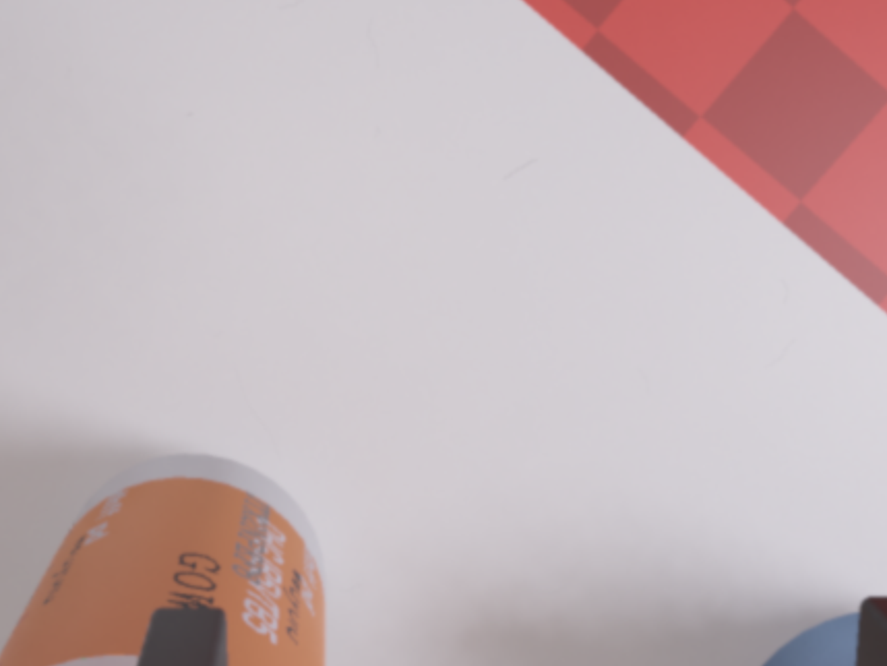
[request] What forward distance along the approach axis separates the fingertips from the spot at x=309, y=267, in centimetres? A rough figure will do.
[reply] 13 cm
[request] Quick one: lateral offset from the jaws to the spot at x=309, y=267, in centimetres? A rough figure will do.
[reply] left by 3 cm
